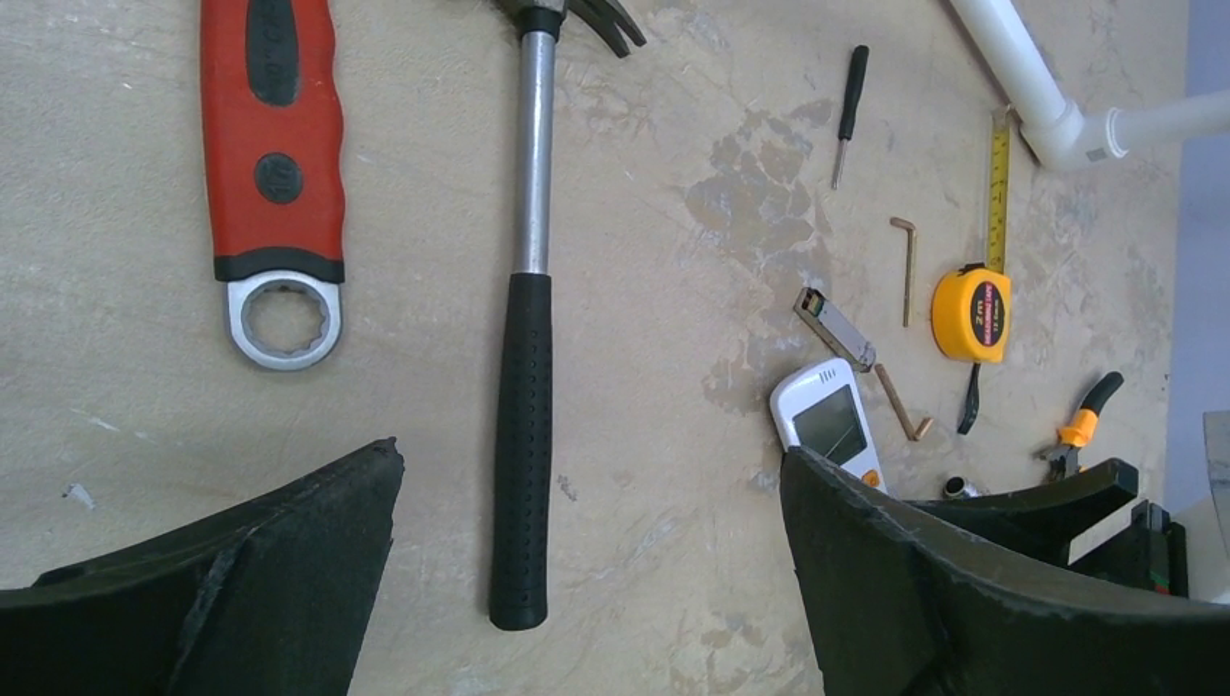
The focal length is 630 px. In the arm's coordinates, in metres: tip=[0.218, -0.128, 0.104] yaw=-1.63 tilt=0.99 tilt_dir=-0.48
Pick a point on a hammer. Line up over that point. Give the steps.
Hammer: pixel (519, 421)
Going straight down, the gripper lands at: (467, 426)
Gap right in the image ≈ 0.014 m
Gap up in the image ≈ 0.003 m
Image right, in the arm's axes = (cos(yaw), sin(yaw)) = (cos(-1.63), sin(-1.63)) = (-0.059, -0.998)
Image up, in the arm's axes = (-sin(yaw), cos(yaw)) = (0.998, -0.059)
Move = gap right * image right + gap up * image up = 0.014 * (-0.059, -0.998) + 0.003 * (0.998, -0.059) = (0.002, -0.014) m
Goal = tip + move = (0.218, -0.128) + (0.002, -0.014) = (0.220, -0.142) m
Distance to move = sqrt(0.002^2 + (-0.014)^2) = 0.014 m
Lined up before moving (within 0.02 m)? 0.014 < 0.02, so yes
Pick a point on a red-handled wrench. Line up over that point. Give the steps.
Red-handled wrench: pixel (274, 145)
Going straight down, the gripper lands at: (467, 426)
Gap right in the image ≈ -0.064 m
Gap up in the image ≈ 0.083 m
Image right, in the arm's axes = (cos(yaw), sin(yaw)) = (cos(-1.63), sin(-1.63)) = (-0.059, -0.998)
Image up, in the arm's axes = (-sin(yaw), cos(yaw)) = (0.998, -0.059)
Move = gap right * image right + gap up * image up = -0.064 * (-0.059, -0.998) + 0.083 * (0.998, -0.059) = (0.087, 0.059) m
Goal = tip + move = (0.218, -0.128) + (0.087, 0.059) = (0.305, -0.069) m
Distance to move = sqrt(0.087^2 + 0.059^2) = 0.105 m
Lined up before moving (within 0.02 m)? 0.105 >= 0.02, so no
